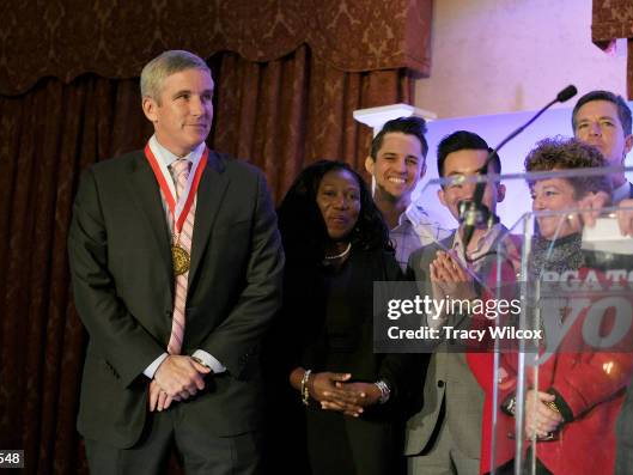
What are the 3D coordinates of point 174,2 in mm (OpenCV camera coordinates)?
(-768, -1265, 5177)

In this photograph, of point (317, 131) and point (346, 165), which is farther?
point (317, 131)

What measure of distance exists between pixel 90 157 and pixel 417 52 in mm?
2056

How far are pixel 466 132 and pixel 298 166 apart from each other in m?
1.58

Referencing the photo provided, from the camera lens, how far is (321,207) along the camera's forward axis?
3166 mm

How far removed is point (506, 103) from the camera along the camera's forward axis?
4344 mm

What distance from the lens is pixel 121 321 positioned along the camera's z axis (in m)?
2.63

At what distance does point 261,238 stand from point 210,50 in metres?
2.41

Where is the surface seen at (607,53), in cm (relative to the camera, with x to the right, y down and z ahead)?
(120, -76, 398)

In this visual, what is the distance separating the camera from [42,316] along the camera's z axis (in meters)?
5.47

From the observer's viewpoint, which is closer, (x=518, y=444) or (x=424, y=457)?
(x=518, y=444)

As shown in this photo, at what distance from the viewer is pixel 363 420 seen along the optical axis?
288cm

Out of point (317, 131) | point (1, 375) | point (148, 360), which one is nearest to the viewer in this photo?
point (148, 360)

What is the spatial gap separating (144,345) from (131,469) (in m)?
0.34

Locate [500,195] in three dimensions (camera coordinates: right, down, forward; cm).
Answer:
(35, -8, 181)

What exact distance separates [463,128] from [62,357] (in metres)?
2.84

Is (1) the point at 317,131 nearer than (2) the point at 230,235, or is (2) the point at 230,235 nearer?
(2) the point at 230,235

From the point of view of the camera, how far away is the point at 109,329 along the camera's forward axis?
2.60 metres

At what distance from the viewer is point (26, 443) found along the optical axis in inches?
214

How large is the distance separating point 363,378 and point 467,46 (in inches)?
84.9

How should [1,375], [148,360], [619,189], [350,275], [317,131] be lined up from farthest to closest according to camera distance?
1. [1,375]
2. [317,131]
3. [350,275]
4. [148,360]
5. [619,189]

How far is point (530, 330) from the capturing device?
1.67m

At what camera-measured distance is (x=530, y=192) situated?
173 centimetres
